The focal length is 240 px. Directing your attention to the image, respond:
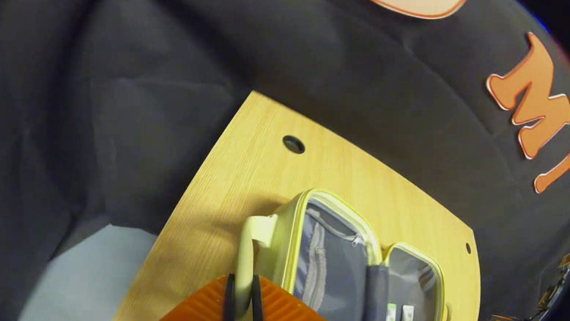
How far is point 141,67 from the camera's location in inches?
17.01

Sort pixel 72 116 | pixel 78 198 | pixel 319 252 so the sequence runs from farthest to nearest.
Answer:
pixel 78 198 → pixel 72 116 → pixel 319 252

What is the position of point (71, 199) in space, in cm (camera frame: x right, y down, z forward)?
(-67.4, 12.9, 50.7)

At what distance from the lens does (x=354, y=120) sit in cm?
58.3

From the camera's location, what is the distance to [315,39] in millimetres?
424

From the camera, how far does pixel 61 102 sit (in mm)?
328

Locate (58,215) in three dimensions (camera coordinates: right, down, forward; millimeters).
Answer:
(-712, 186, 462)

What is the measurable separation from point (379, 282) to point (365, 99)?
0.43m

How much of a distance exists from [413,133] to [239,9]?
0.53 m

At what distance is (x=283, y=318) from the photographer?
90 millimetres

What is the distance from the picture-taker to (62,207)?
0.47 metres

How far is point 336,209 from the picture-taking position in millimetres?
329

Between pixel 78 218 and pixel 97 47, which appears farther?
pixel 78 218

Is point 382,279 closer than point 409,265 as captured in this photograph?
Yes

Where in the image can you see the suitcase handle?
(246, 241)

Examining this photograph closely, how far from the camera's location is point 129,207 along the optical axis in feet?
2.31

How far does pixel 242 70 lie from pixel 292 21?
19.6 cm

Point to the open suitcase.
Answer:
[291, 234]

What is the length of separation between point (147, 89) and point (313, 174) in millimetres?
456
